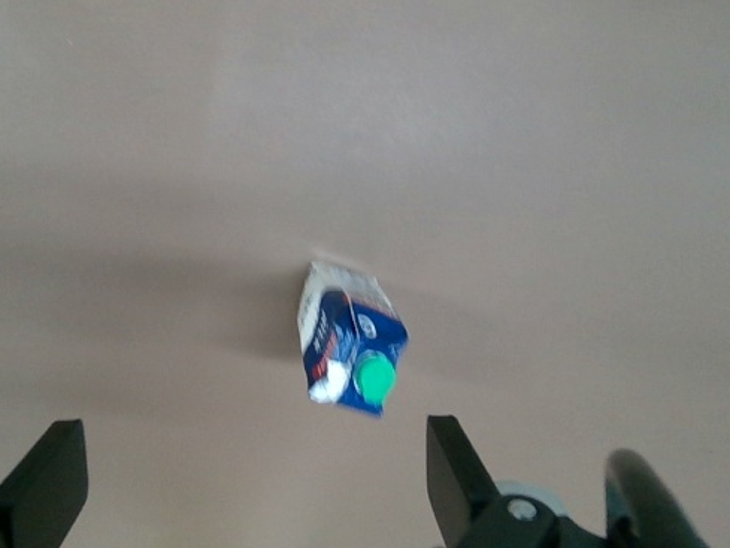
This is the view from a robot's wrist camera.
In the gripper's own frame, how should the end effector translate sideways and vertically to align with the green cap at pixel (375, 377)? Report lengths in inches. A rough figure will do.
right: 3, down: 4
